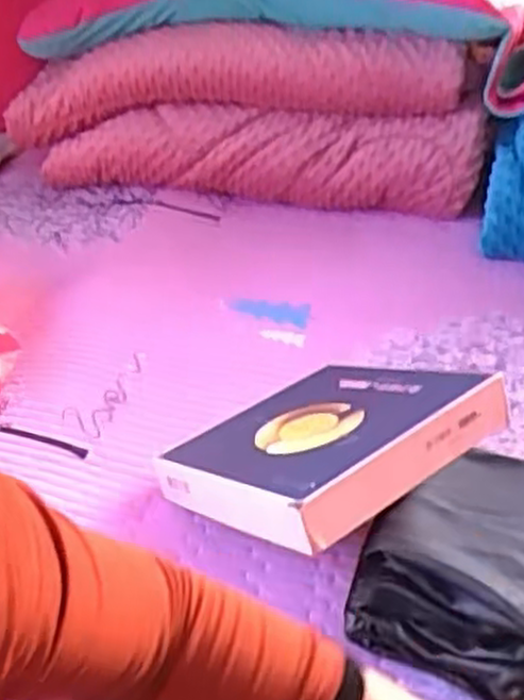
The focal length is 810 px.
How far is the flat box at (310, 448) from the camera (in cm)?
80.8
